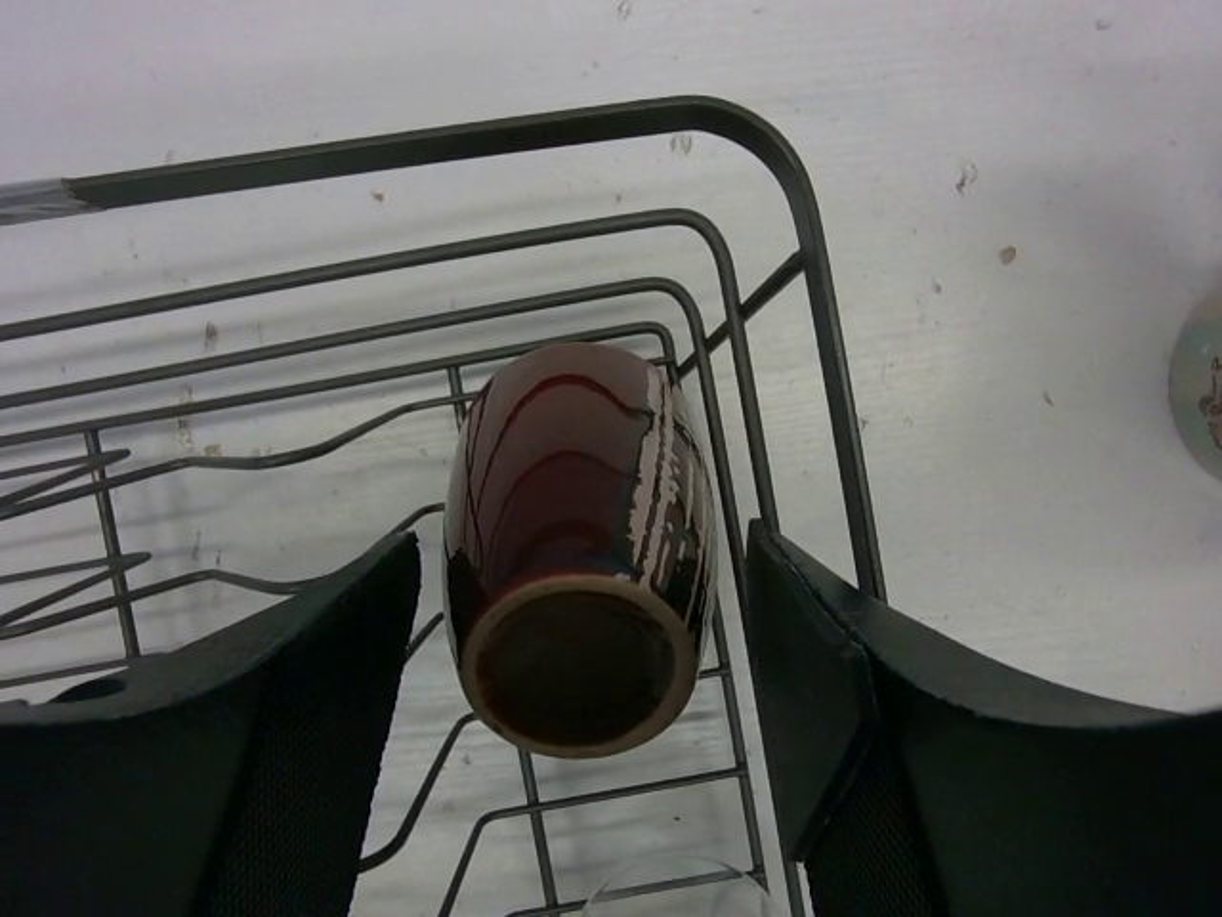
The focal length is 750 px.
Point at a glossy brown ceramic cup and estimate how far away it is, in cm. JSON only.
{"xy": [569, 631], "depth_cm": 12.6}
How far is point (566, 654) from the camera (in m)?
0.128
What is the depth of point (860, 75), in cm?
23.3
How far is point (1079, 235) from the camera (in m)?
0.231
